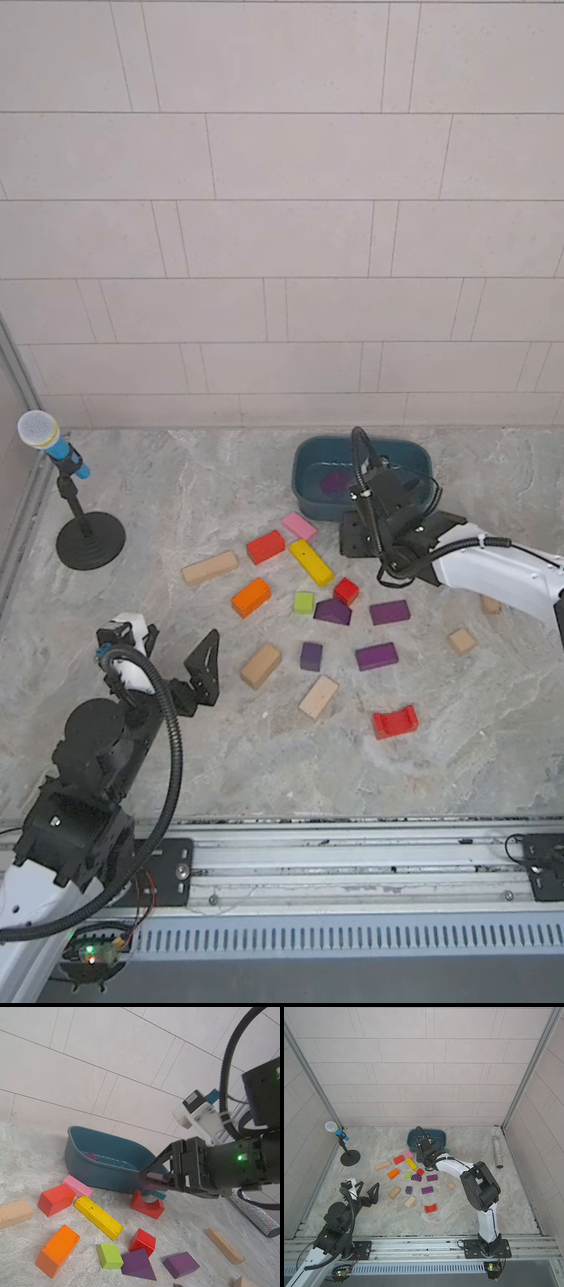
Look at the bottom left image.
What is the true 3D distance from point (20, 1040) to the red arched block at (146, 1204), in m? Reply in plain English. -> Somewhere around 0.488 m.
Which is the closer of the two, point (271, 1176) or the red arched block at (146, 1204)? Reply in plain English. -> That would be point (271, 1176).
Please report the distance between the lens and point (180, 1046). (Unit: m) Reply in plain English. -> It's about 0.780 m away.
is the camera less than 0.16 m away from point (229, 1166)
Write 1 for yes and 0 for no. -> 0
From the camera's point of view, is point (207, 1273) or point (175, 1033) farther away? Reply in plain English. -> Point (175, 1033) is farther.
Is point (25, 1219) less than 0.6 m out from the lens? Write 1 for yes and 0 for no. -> 1
